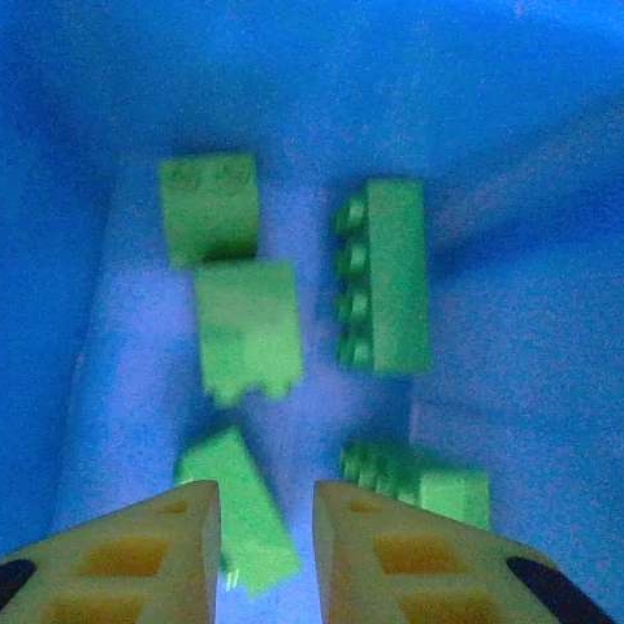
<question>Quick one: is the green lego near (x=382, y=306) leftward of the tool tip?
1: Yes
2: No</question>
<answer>2</answer>
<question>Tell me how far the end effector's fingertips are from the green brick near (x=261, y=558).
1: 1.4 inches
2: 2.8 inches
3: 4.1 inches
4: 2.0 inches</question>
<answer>2</answer>
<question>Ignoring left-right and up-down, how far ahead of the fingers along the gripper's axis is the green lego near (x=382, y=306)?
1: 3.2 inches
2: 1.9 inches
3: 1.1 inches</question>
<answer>1</answer>
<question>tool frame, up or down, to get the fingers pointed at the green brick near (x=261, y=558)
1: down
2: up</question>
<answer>1</answer>
